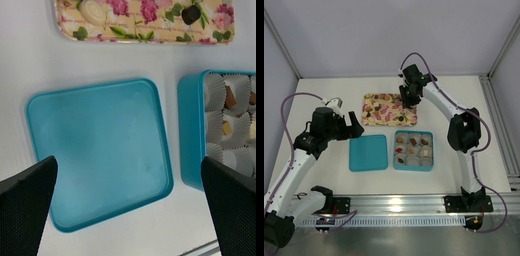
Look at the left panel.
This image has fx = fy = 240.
**Find out if the teal lid at <99, 150> is farther than 20 inches from the camera
Answer yes or no.**
no

**What depth would a depth sensor at the camera report for the point at <81, 132>? (Unit: inches) Digits only.**
12.7

**depth from camera for the box at <186, 133>
(Unit: inches) Digits only.**
14.3

**How long would a straight line from the point at <50, 123> to the teal lid at <99, 150> be? (Unit: inches) Digits only.**
2.9

**checking depth order, the point at <187, 75> or the point at <23, 1> nearer the camera?**
point at <23, 1>

**How far is the point at <188, 51> from where the picture was taken? (Unit: inches) Digits only.**
15.2

**How far does the camera sit from the point at <50, 123>? (Unit: inches) Digits only.**
12.1

